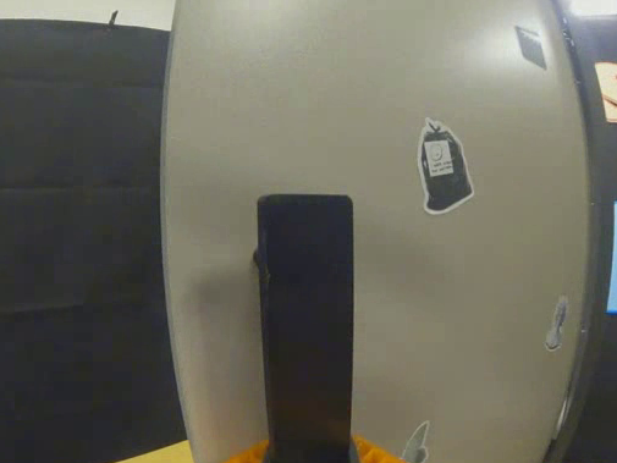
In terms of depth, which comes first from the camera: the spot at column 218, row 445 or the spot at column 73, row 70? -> spot at column 218, row 445
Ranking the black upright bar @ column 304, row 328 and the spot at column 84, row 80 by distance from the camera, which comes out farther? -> spot at column 84, row 80
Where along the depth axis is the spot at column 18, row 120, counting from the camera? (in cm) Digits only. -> 89.7
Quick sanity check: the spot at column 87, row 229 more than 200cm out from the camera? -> No.
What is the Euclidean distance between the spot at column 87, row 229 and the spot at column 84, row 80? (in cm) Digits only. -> 54.3
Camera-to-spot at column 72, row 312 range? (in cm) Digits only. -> 98.7
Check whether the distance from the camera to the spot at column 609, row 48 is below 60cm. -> No.
